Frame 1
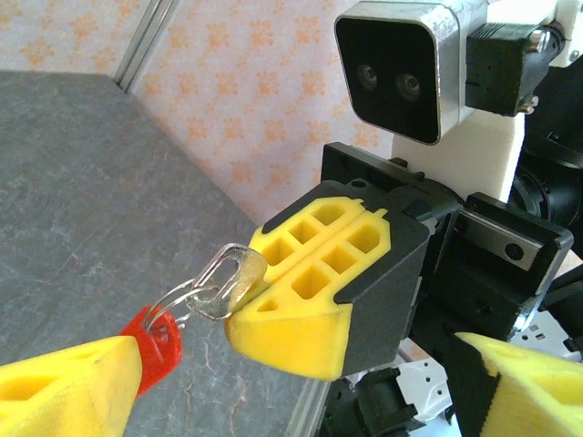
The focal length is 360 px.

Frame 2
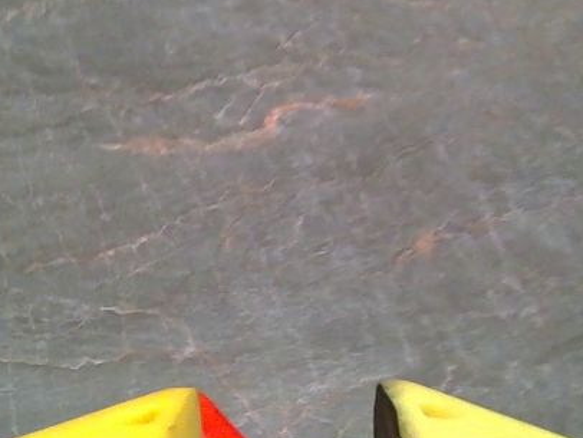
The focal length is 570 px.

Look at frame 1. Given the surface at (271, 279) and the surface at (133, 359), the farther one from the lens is the surface at (271, 279).
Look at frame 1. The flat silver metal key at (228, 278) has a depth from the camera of 10.4 cm.
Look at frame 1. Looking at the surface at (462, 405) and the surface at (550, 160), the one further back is the surface at (550, 160).
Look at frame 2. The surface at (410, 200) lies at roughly 34.2 cm from the camera.
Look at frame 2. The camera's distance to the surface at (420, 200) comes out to 34.6 cm.
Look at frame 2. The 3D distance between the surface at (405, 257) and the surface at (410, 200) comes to 4.1 cm.
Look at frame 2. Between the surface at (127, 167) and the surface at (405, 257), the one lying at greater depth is the surface at (405, 257).
